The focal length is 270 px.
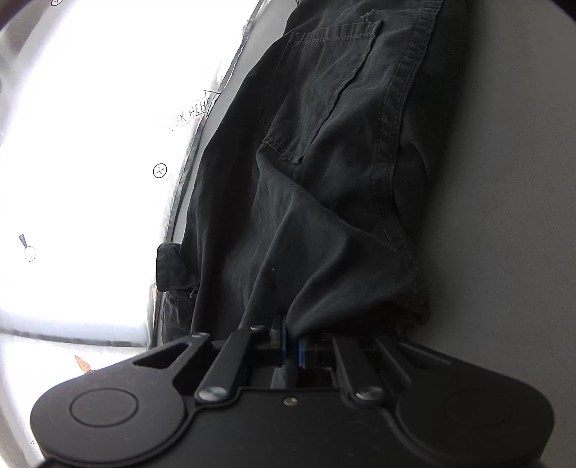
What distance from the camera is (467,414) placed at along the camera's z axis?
4.1 centimetres

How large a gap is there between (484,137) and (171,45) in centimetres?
52.7

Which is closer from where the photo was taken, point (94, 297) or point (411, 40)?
point (411, 40)

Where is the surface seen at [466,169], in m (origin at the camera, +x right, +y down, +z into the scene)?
(0.102, -0.048, 0.130)

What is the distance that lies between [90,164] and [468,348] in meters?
0.531

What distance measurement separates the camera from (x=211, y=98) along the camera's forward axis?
1.463ft

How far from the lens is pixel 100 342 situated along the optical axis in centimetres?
42.7

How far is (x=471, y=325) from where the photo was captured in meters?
0.118

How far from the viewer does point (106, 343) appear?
43.5cm

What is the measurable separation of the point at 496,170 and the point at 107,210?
51.8cm

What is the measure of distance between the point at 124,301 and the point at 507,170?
579mm

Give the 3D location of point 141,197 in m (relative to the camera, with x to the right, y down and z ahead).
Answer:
(-0.279, -0.095, 0.427)

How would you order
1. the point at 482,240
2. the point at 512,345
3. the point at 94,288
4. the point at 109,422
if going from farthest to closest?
1. the point at 94,288
2. the point at 482,240
3. the point at 512,345
4. the point at 109,422

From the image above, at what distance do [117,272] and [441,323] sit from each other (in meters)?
0.504

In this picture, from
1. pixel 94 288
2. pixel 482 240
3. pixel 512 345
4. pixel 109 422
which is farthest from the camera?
pixel 94 288

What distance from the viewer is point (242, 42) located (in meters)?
0.419

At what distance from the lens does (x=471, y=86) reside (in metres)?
0.123

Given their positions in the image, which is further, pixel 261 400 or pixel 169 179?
pixel 169 179

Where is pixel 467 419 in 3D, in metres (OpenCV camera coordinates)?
(0.037, 0.036, 0.040)

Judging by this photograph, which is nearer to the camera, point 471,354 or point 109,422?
point 109,422

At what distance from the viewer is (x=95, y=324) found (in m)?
0.409

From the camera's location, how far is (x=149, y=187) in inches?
17.11

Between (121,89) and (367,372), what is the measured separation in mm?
524
